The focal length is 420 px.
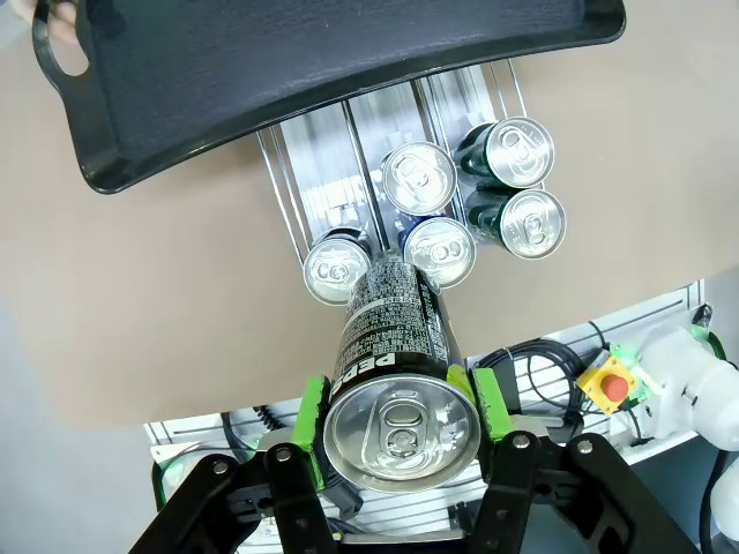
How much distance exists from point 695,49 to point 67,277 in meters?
0.888

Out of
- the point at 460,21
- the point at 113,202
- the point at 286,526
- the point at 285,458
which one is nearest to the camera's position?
the point at 286,526

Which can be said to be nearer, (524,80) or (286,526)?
(286,526)

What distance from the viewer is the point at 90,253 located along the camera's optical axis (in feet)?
1.451

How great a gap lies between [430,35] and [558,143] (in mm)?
232

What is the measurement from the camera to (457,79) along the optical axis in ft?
1.273

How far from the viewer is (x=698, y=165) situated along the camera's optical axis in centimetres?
40.4

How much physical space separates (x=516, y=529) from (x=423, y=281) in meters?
0.139

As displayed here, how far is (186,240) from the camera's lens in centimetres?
43.8

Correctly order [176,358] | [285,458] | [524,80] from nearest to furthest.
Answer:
[285,458]
[524,80]
[176,358]

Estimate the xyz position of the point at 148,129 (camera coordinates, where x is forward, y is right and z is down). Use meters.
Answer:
(0.258, -0.158, -0.109)

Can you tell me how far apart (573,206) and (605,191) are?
47 millimetres

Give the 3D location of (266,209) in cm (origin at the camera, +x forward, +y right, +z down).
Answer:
(42.9, -10.8, -7.7)

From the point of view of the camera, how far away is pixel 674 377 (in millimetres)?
509

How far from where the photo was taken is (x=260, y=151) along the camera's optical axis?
41.5 centimetres

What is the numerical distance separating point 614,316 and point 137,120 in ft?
2.270

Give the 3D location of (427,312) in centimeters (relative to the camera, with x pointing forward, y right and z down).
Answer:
(16.7, 2.4, 1.2)

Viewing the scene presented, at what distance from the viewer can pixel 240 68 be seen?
25.1cm

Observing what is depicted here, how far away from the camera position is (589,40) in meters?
0.216

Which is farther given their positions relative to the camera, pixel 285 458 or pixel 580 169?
pixel 580 169

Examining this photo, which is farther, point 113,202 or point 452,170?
point 113,202

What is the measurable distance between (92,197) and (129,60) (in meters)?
0.252

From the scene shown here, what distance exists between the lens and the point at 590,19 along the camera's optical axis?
0.227 meters
